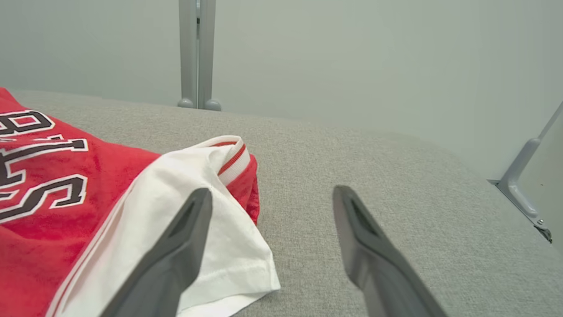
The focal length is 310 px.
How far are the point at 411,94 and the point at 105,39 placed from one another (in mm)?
684

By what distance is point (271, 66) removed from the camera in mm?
675

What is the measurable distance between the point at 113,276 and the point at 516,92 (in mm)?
929

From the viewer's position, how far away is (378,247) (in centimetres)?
8.3

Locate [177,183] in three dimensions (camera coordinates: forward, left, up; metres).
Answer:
(0.168, 0.059, -0.014)

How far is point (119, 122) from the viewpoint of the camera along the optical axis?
33.5 cm

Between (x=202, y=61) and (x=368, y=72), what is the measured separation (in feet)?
1.205

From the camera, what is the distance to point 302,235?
241mm

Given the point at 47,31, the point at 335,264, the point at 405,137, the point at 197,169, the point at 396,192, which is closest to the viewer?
the point at 197,169

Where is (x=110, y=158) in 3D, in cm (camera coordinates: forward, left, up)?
(20.1, 11.7, 0.0)

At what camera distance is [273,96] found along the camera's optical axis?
714 mm

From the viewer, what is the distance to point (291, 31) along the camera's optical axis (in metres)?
0.643

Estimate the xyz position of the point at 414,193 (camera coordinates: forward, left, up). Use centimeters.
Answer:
(32.8, -13.9, -3.7)

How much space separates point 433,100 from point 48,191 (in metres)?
0.789

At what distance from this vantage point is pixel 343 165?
346 mm

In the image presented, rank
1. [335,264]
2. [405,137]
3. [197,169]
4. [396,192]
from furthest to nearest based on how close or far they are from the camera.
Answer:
1. [405,137]
2. [396,192]
3. [335,264]
4. [197,169]

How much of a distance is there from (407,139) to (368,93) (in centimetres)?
30.9

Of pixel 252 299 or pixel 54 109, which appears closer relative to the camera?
pixel 252 299

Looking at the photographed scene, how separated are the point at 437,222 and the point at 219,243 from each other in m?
0.214

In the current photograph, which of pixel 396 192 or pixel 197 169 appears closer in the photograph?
pixel 197 169

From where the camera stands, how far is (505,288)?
0.800 ft

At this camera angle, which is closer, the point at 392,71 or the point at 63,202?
the point at 63,202

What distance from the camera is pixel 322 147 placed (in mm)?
373
